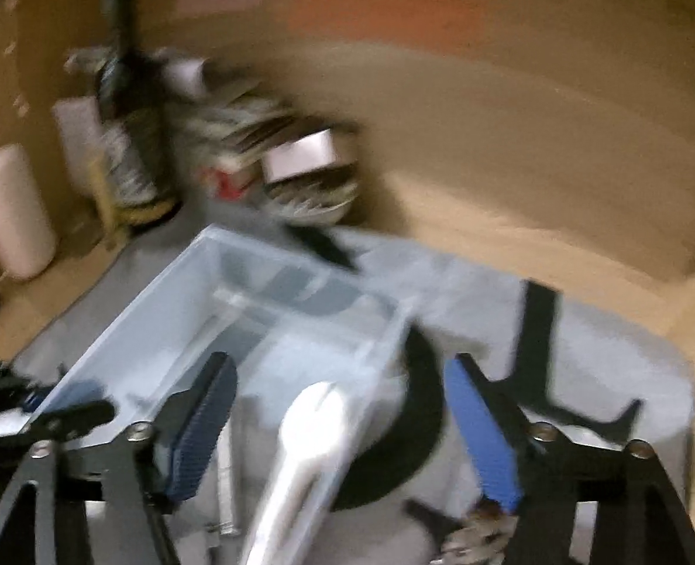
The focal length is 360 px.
Depth to the surface at 415,290, please.
Its depth is about 13.2 inches.
I'd like the distance from the camera to the surface at 519,185.
It's 13.6 inches away.
what is distance of the surface at 419,20 to the camera
Roughly 11.0 inches.
How far is the surface at 124,191 from me, looking through this camera?
Roughly 11.8 inches from the viewpoint.
